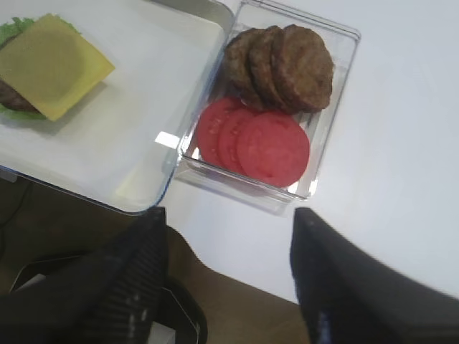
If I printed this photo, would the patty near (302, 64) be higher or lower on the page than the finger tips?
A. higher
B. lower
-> A
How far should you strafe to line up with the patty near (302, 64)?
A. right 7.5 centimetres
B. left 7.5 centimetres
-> A
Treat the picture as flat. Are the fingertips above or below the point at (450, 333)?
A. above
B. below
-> A
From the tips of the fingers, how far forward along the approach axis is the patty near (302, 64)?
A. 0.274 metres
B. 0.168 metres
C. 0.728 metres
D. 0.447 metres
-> A
